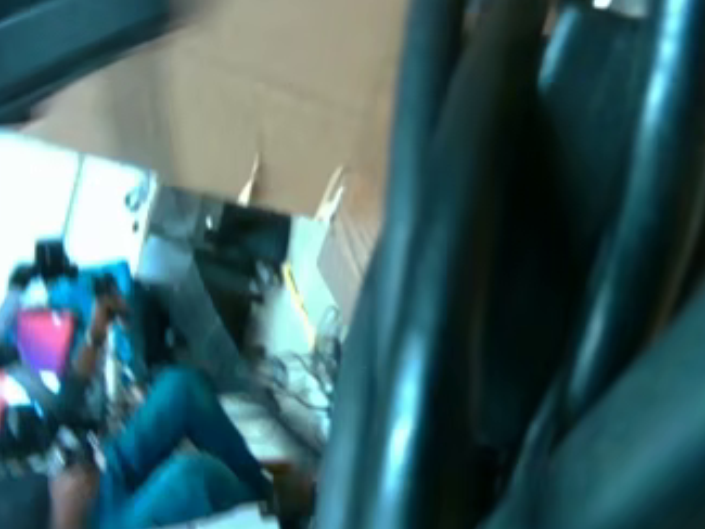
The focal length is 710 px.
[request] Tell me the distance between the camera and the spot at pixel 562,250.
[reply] Around 7.6 centimeters.
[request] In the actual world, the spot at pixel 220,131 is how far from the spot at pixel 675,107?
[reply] Around 82.4 centimeters.
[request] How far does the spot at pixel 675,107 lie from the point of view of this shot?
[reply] Around 6.7 centimeters.
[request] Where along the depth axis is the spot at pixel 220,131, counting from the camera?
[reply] Around 85.7 centimeters.
